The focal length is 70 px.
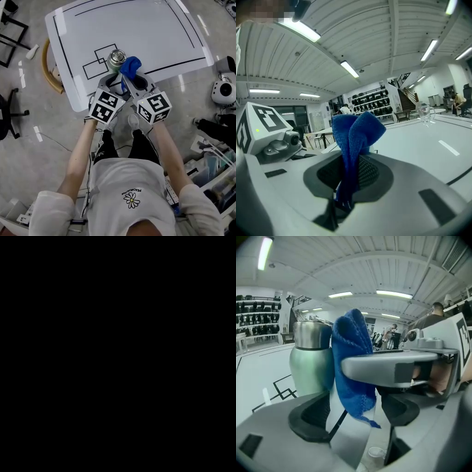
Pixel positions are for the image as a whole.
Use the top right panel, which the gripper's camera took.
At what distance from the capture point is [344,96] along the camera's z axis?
17.993ft

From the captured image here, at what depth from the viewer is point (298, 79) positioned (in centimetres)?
211.5

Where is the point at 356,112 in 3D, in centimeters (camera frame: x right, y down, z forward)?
(16.7, -32.0, 383.4)

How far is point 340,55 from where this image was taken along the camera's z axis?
1.656 metres

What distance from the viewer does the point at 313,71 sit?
2.008 m

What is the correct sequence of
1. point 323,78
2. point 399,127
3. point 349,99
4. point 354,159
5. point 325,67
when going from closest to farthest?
point 354,159, point 399,127, point 325,67, point 323,78, point 349,99

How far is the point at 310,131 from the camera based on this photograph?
455.1cm

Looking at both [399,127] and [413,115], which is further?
[413,115]

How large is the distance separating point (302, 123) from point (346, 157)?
18.175 ft

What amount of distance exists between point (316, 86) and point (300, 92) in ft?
3.561

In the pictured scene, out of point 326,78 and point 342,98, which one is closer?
point 326,78

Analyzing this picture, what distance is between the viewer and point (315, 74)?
2188mm

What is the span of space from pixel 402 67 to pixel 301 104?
6512 mm

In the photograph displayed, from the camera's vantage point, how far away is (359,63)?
226.9 centimetres

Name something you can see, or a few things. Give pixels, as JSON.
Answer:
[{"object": "blue cloth", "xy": [355, 131]}]

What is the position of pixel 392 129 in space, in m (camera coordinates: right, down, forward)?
(0.237, 0.074, 0.403)

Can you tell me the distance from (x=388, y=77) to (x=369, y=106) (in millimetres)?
1953

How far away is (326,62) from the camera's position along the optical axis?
1797 millimetres
